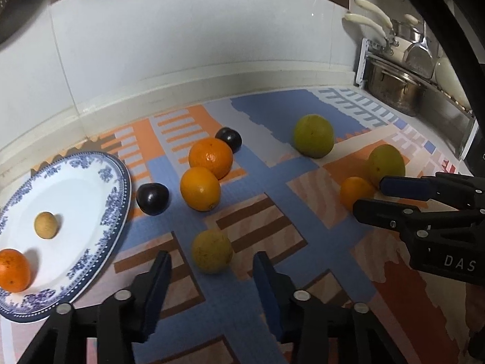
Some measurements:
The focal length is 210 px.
Prompt: In this photo, which way should my eyes move to go from the yellowish fruit at pixel (211, 247) to the small yellow fruit at pixel (47, 228), left or right?
Response: left

Prompt: If I tell a helper to swap the small yellow fruit at pixel (47, 228) with the yellowish fruit at pixel (211, 247), in which direction would they carry the yellowish fruit at pixel (211, 247) across the image, left or right?
Response: left

Prompt: If you covered the left half of this photo with your hand, would most of the plate at pixel (84, 188) still be visible?
Response: no

